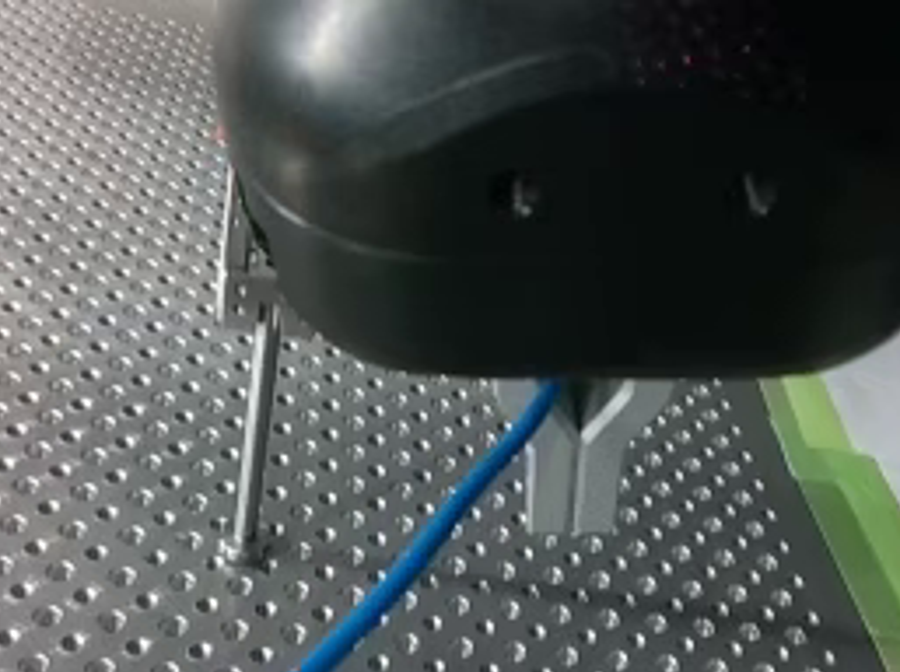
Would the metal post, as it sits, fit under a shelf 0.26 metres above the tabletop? yes
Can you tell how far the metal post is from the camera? around 0.348 metres
